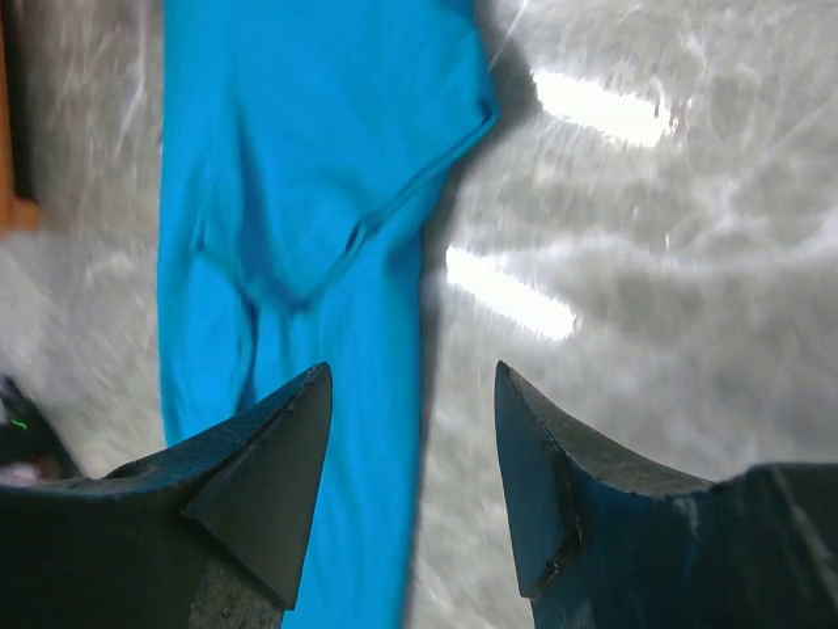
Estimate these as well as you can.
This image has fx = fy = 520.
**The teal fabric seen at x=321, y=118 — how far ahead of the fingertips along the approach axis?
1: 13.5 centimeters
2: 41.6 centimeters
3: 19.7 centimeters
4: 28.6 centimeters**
1

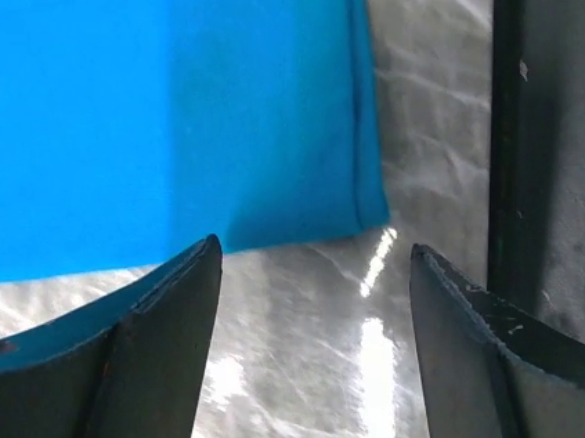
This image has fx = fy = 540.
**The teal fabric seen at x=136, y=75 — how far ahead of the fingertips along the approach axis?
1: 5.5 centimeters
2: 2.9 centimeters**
1

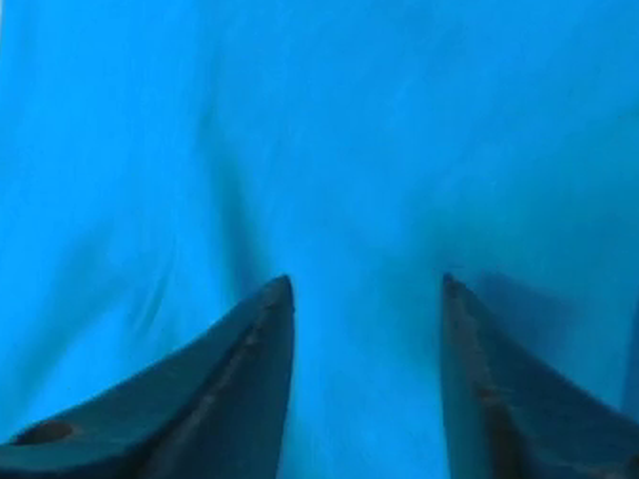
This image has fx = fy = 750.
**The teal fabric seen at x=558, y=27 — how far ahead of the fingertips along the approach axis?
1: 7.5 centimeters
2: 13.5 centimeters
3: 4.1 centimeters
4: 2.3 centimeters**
3

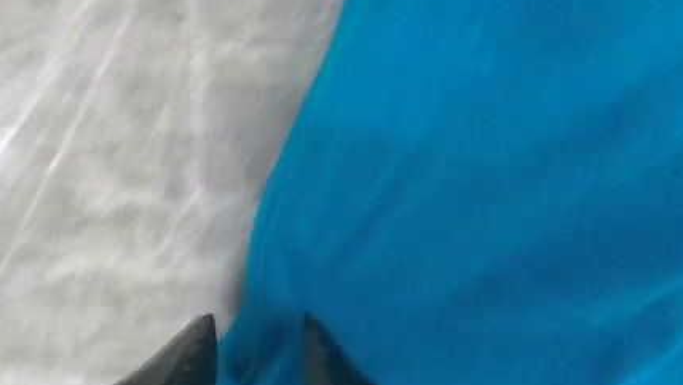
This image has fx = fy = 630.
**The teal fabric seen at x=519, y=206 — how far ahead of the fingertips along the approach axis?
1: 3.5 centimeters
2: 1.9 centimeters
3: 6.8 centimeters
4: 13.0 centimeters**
2

